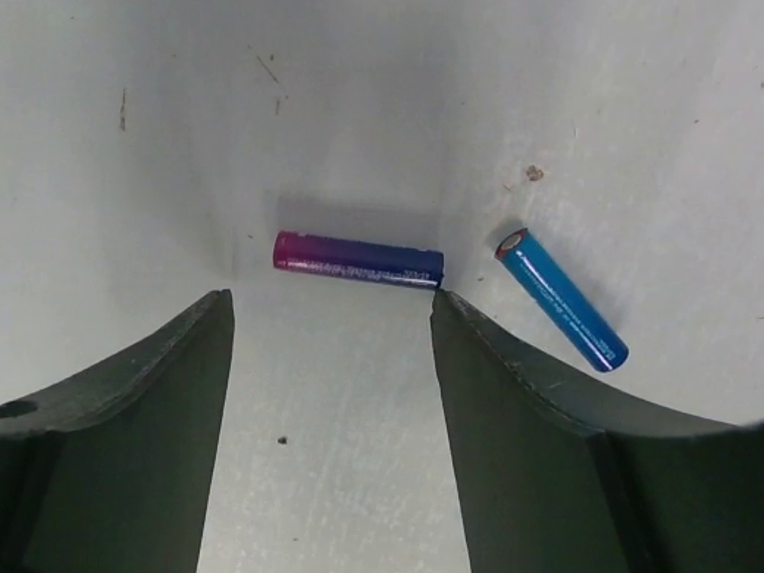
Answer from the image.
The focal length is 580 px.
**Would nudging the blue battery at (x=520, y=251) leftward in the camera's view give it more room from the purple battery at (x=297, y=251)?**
no

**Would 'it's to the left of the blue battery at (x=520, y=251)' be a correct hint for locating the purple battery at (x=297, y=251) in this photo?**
yes

